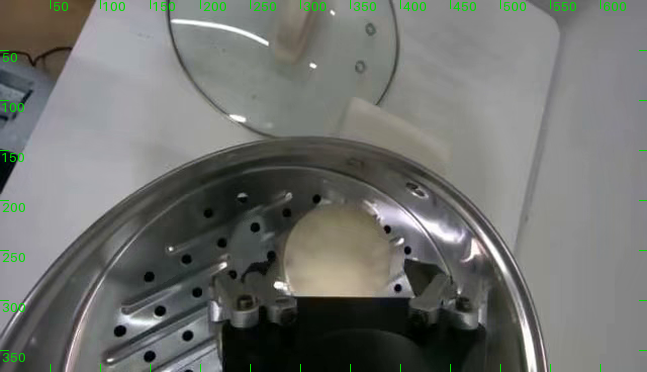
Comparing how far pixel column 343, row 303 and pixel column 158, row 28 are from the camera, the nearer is pixel column 343, row 303.
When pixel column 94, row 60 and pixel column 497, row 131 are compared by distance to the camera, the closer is pixel column 94, row 60.
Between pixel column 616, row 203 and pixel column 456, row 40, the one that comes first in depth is pixel column 616, row 203.
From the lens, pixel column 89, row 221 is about 0.333 m away.
